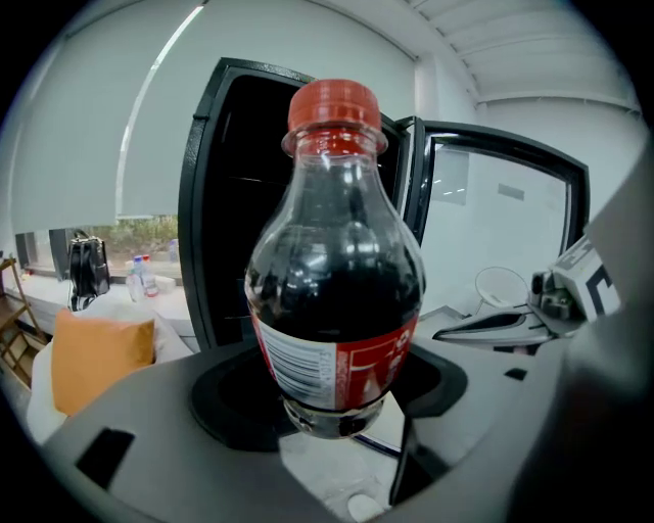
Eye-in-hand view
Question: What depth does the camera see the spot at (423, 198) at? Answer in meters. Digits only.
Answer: 0.244

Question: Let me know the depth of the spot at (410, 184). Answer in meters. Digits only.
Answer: 0.247

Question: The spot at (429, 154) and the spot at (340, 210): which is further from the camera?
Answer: spot at (429, 154)

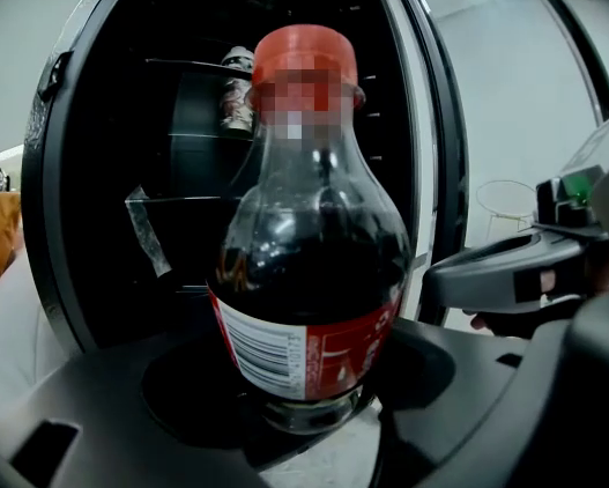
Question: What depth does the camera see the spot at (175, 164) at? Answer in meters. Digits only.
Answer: 0.279

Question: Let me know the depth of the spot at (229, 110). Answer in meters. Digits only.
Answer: 0.260

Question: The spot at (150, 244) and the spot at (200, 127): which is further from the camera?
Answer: spot at (200, 127)

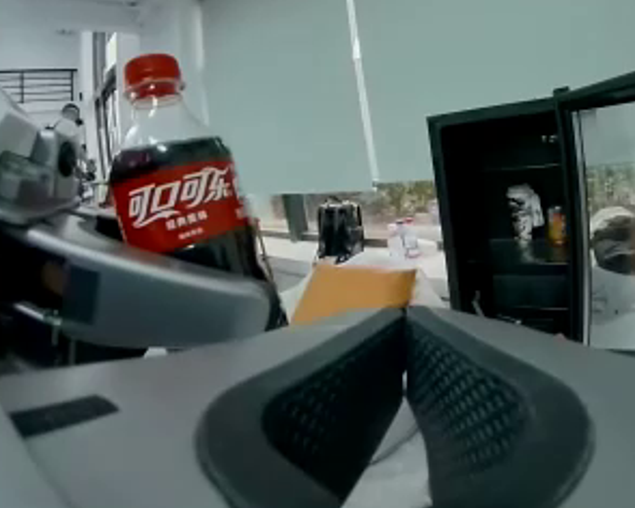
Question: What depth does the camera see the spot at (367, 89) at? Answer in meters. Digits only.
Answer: 1.498

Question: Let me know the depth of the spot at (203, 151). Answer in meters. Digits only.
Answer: 0.141

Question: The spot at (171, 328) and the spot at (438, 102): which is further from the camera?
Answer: spot at (438, 102)

